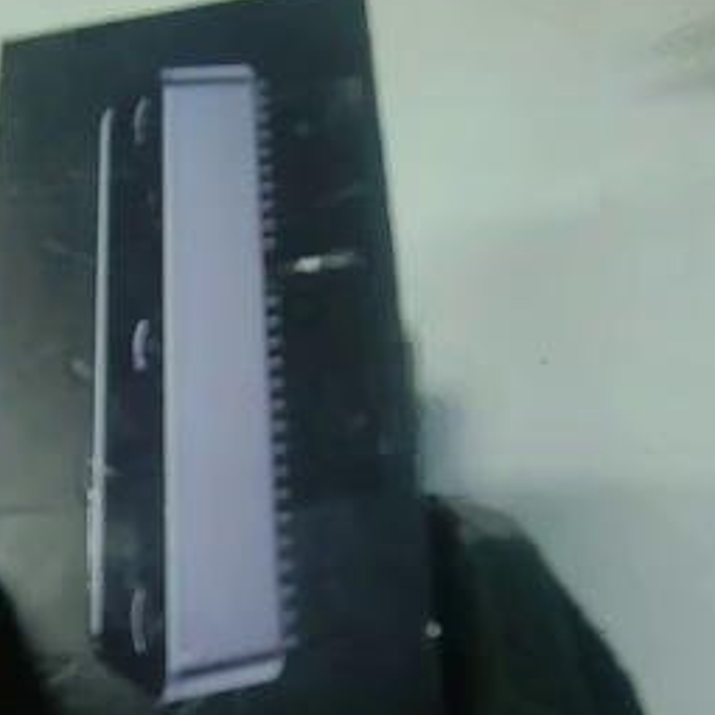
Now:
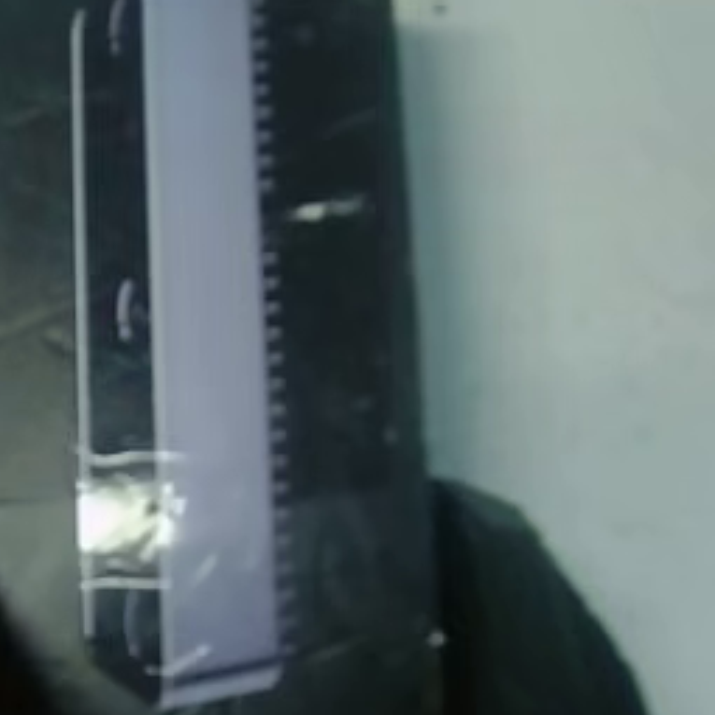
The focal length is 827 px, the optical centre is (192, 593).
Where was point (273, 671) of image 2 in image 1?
moved
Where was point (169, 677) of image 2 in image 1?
moved
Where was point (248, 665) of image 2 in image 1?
moved
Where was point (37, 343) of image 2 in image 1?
moved
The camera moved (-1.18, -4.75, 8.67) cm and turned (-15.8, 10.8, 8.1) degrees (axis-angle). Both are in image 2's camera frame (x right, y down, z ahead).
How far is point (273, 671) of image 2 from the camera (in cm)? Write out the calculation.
In image 1: it moved, so can't triangulate
Estimated depth ≈ 8.7 cm
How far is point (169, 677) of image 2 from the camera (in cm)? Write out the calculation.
In image 1: it moved, so can't triangulate
Estimated depth ≈ 8.8 cm
